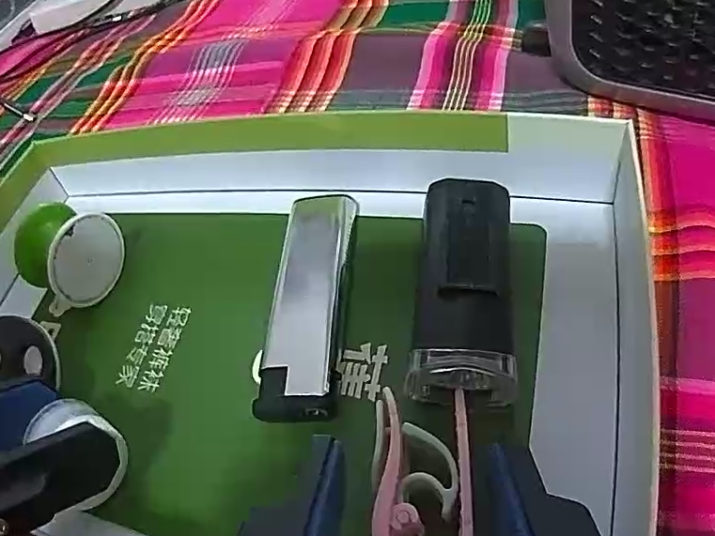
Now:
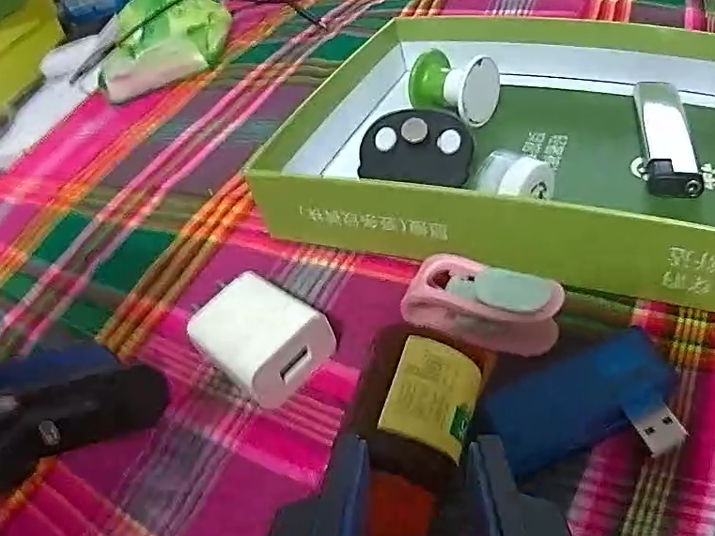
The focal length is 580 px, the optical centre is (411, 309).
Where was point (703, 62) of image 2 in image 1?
[396, 151]
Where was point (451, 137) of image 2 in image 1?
[34, 355]
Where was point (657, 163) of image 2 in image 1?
[268, 377]
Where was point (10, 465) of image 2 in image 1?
on the gripper
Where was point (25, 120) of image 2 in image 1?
out of view
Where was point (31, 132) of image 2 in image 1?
out of view
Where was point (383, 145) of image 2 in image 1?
out of view
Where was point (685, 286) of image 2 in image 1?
out of view
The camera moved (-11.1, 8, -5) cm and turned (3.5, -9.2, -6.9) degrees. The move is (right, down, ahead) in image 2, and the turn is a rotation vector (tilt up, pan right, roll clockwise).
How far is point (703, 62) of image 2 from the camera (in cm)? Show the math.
Match in image 1: (396, 151)
Lens distortion: too large to triangulate
Depth by eye ≈ 23.2 cm
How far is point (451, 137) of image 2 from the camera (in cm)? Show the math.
Match in image 1: (34, 355)
Lens distortion: too large to triangulate
Depth by eye ≈ 22.1 cm
